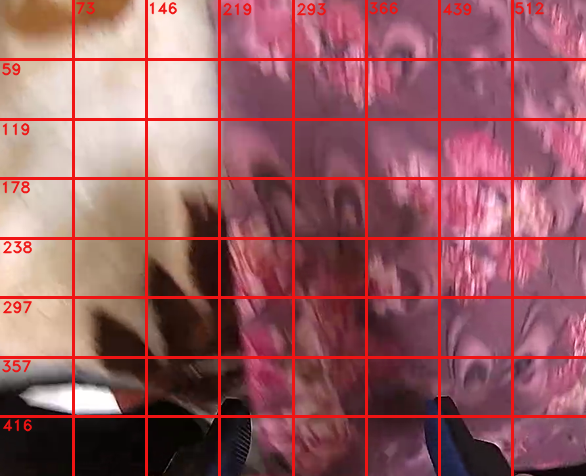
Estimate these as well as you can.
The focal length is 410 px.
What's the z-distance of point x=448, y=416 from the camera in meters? 0.093 metres
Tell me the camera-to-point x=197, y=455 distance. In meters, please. 0.081 metres
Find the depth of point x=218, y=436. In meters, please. 0.089 metres
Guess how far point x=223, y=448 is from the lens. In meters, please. 0.086 metres
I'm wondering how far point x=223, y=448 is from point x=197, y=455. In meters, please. 0.008 metres
